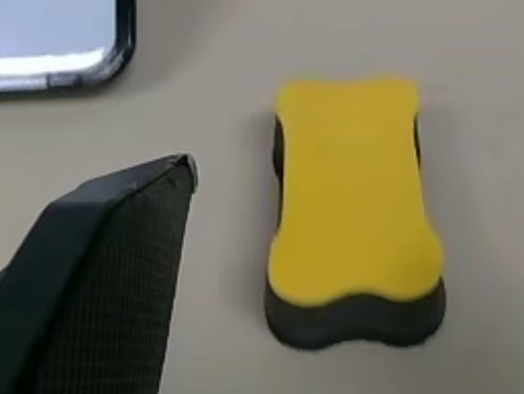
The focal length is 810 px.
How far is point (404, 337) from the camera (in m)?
0.167
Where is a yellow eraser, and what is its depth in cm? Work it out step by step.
Pixel: (355, 256)
Edge pixels: (281, 216), (424, 211)
Apparent size = √((424 − 281)² + (216 − 211)²) = 143 px
Actual size ≈ 3.1 cm
Depth = focal length × actual size ÷ apparent size = 810 × 3.1 ÷ 143 = 17.6 cm
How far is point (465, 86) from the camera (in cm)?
23.3
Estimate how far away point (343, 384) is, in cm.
16.4
